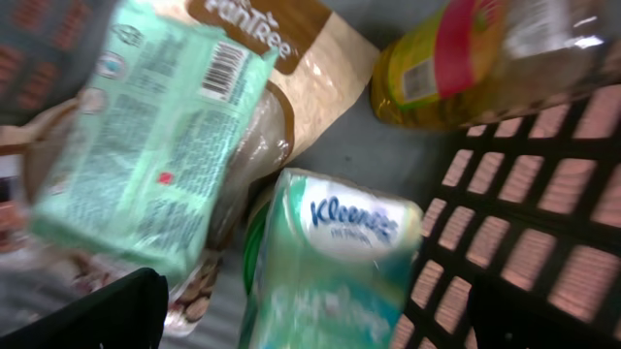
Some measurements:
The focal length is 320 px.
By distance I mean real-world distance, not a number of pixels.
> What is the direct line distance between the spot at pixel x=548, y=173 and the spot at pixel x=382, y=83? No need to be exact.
about 101 millimeters
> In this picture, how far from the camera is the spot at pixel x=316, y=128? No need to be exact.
about 200 millimeters
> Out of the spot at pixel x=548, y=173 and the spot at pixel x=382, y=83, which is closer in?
the spot at pixel x=548, y=173
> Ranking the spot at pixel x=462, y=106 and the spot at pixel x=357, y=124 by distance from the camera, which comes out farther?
the spot at pixel x=357, y=124
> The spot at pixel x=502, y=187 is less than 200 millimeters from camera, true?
yes
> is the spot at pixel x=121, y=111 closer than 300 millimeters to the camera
yes
